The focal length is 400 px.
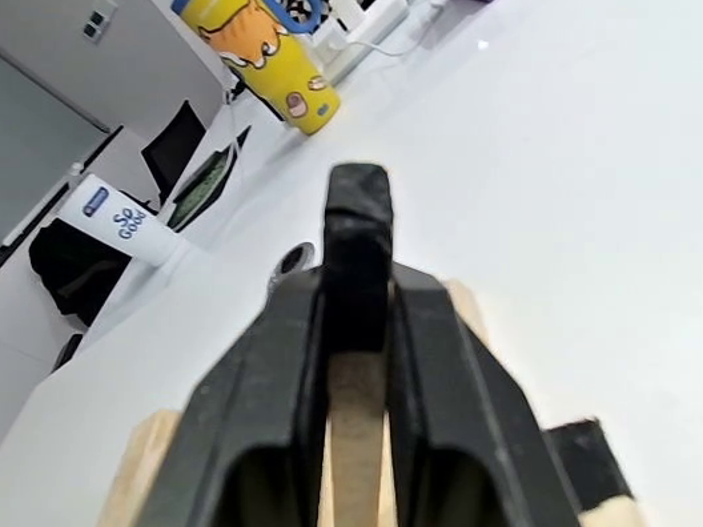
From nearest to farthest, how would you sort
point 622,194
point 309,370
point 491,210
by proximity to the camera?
point 309,370, point 622,194, point 491,210

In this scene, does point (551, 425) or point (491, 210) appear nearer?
point (551, 425)

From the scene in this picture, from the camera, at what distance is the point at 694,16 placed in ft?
0.659

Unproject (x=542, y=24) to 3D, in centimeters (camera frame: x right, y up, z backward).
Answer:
(13.9, 17.4, -29.6)

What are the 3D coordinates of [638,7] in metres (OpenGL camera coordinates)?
(0.166, 0.149, -0.234)

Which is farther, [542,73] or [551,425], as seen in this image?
[542,73]

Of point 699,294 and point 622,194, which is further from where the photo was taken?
point 622,194

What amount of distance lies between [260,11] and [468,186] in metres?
0.358

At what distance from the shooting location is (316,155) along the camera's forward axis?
0.477m

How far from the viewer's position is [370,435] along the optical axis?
0.093m

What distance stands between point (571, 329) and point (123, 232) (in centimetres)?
66.9

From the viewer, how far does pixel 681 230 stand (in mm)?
148

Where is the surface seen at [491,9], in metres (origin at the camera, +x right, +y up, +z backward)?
(0.130, 0.235, -0.376)

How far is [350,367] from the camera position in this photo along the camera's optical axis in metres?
0.085

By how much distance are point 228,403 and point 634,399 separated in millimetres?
128

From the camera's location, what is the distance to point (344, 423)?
9.1 centimetres

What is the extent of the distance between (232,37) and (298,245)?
10.66 inches

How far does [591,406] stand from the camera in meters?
0.135

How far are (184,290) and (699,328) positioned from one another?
502 millimetres

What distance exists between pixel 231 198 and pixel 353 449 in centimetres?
59.3

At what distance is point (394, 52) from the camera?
19.63 inches

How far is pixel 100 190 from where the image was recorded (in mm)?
622

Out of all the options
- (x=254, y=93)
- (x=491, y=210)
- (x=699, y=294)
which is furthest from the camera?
(x=254, y=93)
